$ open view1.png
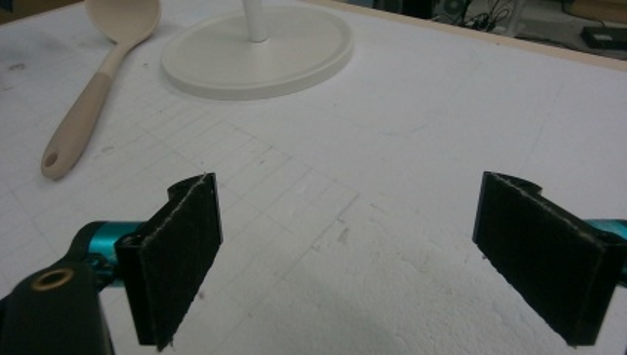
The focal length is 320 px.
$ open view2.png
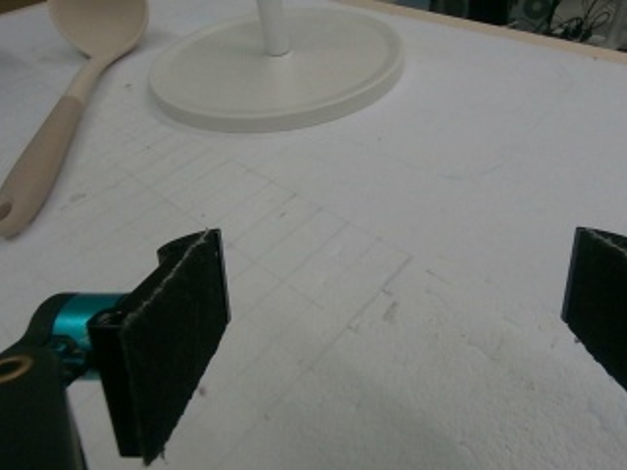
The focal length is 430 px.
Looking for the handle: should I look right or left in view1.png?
Left.
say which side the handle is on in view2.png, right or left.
Left.
